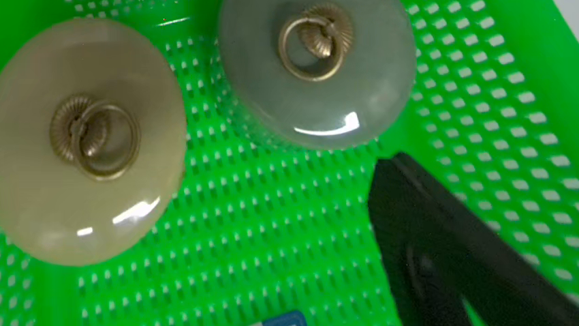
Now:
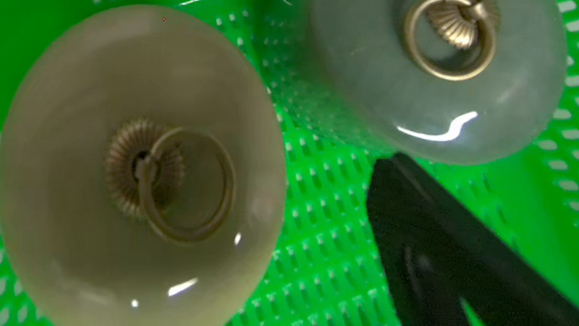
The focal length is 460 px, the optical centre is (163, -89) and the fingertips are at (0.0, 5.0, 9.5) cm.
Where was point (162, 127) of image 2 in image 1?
[92, 101]
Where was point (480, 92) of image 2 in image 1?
[332, 91]
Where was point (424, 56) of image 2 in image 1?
[291, 62]
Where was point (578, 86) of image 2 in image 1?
[461, 108]
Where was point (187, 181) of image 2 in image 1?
[108, 139]
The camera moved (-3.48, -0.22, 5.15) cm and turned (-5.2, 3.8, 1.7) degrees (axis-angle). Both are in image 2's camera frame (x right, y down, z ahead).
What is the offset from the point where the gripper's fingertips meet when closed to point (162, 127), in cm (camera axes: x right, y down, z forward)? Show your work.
Match in image 1: (92, 101)
Lens distortion: small
With the camera's turn undone = (92, 101) rotated by (5.2, -3.8, -1.7) degrees = (68, 58)
Shift in x = 68 - 162 = -94 px
Pixels from centre = 68 - 163 = -95 px
Depth = (focal length × move right - pixels from centre × move ahead) / shift = (460 × (-3.48) - (-95) × 5.15) / (-94) = (-1600.8 - (-489.25)) / (-94) = -1111.55 / (-94) = 11.8 cm
Right of the camera ≈ 0.0 cm
Down from the camera ≈ 5.2 cm
Offset = (right, down, depth) - fingertips = (0.0, 5.2, 11.8) - (0.0, 5.0, 9.5) = (0.0, 0.2, 2.3) cm
Would closing now pinch that exact spot? no
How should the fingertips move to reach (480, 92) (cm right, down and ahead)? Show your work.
Match in image 1: (332, 91)
Lens distortion: small
With the camera's turn undone = (332, 91) rotated by (5.2, -3.8, -1.7) degrees = (298, 37)
Shift in x = 298 - 480 = -182 px
Pixels from centre = 298 - 163 = 135 px
Depth = (focal length × move right - pixels from centre × move ahead) / shift = (460 × (-3.48) - 135 × 5.15) / (-182) = (-1600.8 - 695.25) / (-182) = -2296.05 / (-182) = 12.6 cm
Right of the camera ≈ 8.7 cm
Down from the camera ≈ 4.6 cm
Offset = (right, down, depth) - fingertips = (8.7, 4.6, 12.6) - (0.0, 5.0, 9.5) = (8.7, -0.4, 3.1) cm
Would closing now pinch that exact spot? no
